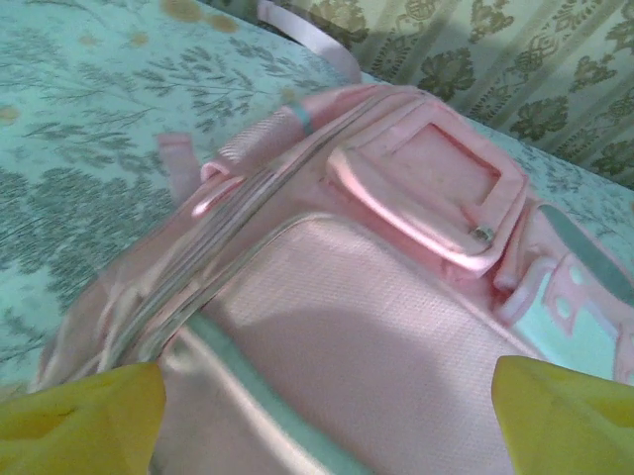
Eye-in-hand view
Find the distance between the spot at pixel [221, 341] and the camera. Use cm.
Around 16.8 centimeters.
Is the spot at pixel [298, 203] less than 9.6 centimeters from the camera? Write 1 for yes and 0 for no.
0
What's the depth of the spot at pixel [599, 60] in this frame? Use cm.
That's 42.1 centimeters.
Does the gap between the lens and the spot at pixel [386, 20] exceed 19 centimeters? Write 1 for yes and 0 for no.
1
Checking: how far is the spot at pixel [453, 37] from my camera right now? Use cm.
I'd say 42.0 centimeters.
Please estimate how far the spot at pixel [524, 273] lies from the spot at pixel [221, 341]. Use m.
Straight line: 0.170 meters.
